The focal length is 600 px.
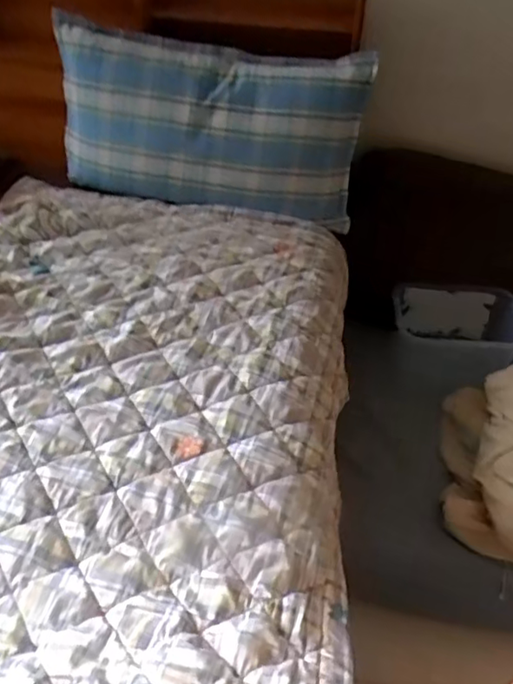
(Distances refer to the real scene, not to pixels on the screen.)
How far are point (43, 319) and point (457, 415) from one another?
881mm

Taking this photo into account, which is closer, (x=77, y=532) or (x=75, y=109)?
(x=77, y=532)

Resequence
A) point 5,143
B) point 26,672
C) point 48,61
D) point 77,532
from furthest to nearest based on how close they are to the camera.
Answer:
point 5,143 > point 48,61 > point 77,532 > point 26,672

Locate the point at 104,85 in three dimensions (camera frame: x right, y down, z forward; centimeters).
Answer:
(-29.3, -49.5, 114.9)

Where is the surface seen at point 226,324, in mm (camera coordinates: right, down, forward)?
(-52, -31, 1053)

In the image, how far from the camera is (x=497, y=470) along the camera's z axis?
1156mm

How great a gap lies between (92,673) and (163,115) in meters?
0.94

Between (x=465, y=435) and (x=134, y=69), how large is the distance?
100.8 centimetres

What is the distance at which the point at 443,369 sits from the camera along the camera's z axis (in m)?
1.32

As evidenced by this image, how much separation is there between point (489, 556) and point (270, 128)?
3.034 ft

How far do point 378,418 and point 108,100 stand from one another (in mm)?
875

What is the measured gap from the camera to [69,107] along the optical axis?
1.20 metres

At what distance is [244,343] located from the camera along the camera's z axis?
1025 mm

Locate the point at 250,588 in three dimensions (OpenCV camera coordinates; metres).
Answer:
(-0.008, 0.302, 0.741)

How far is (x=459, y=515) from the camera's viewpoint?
1172 millimetres

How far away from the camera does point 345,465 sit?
131.3cm

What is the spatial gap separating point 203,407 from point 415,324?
28.69 inches

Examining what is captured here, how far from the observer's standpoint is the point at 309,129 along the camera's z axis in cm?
117.4

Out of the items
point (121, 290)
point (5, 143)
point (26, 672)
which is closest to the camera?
point (26, 672)

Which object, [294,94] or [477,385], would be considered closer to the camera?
[294,94]

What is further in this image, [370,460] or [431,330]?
[431,330]

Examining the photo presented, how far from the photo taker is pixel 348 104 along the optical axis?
1.22 meters

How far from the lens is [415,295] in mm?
1421
